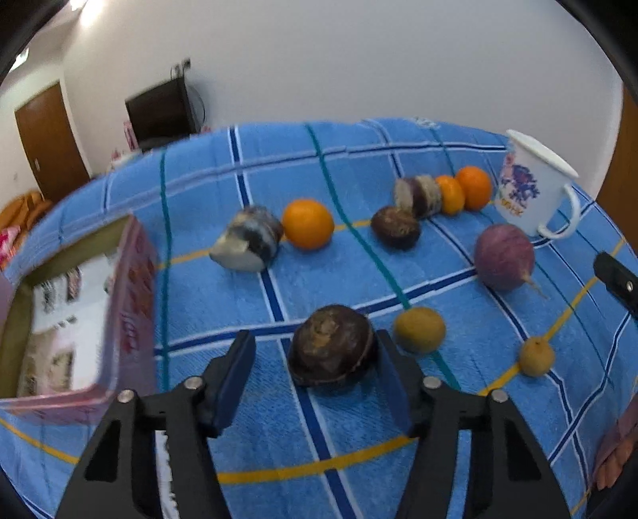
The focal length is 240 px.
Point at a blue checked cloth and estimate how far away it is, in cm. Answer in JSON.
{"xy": [279, 439], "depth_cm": 9.6}
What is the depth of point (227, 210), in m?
0.204
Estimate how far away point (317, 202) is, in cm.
17.4
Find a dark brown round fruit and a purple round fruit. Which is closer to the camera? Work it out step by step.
Dark brown round fruit: at (333, 347), depth ≈ 10.3 cm
Purple round fruit: at (503, 255), depth ≈ 12.7 cm
Comparison: 10.3 < 12.7
Answer: dark brown round fruit
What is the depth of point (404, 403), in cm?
6.8
